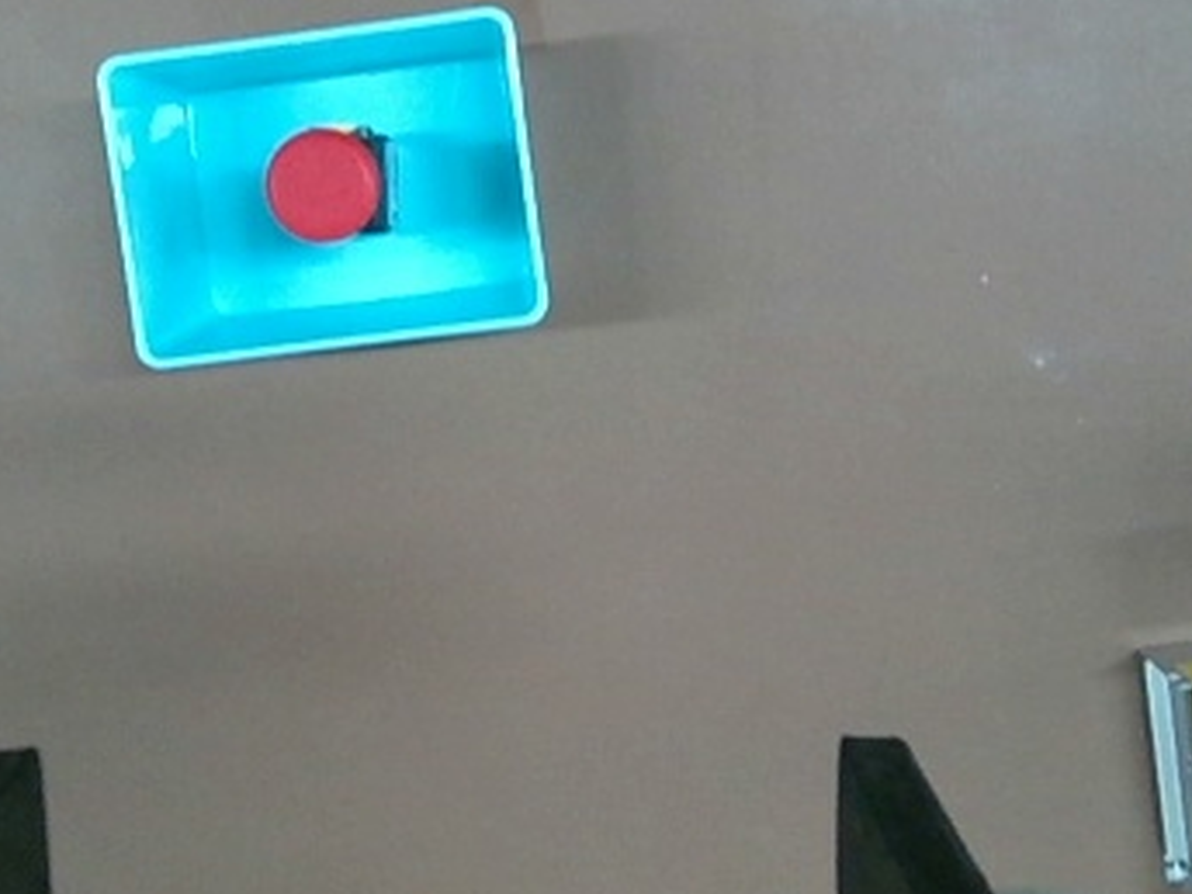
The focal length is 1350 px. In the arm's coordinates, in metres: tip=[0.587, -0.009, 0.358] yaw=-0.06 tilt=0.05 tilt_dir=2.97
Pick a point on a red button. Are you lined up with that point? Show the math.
Red button: at (323, 181)
Going straight down, the gripper lands at: (555, 348)
Offset right in the picture ≈ -0.074 m
Offset up in the picture ≈ 0.069 m
Picture right, in the arm's axes = (cos(yaw), sin(yaw)) = (cos(-0.06), sin(-0.06)) = (0.998, -0.060)
Picture up, in the arm's axes = (-sin(yaw), cos(yaw)) = (0.060, 0.998)
Move = offset right * picture right + offset up * picture up = -0.074 * (0.998, -0.060) + 0.069 * (0.060, 0.998) = (-0.070, 0.073) m
Target = tip + move = (0.587, -0.009) + (-0.070, 0.073) = (0.517, 0.064) m
Length of the move = sqrt((-0.070)^2 + 0.073^2) = 0.101 m
Lined up (within 0.02 m)? 0.101 >= 0.02, so no
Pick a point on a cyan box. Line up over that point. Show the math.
Cyan box: at (351, 330)
Going straight down, the gripper lands at: (555, 348)
Offset right in the picture ≈ -0.071 m
Offset up in the picture ≈ 0.015 m
Picture right, in the arm's axes = (cos(yaw), sin(yaw)) = (cos(-0.06), sin(-0.06)) = (0.998, -0.060)
Picture up, in the arm's axes = (-sin(yaw), cos(yaw)) = (0.060, 0.998)
Move = offset right * picture right + offset up * picture up = -0.071 * (0.998, -0.060) + 0.015 * (0.060, 0.998) = (-0.070, 0.019) m
Target = tip + move = (0.587, -0.009) + (-0.070, 0.019) = (0.517, 0.010) m
Length of the move = sqrt((-0.070)^2 + 0.019^2) = 0.073 m
Already lined up (within 0.02 m)? 0.073 >= 0.02, so no
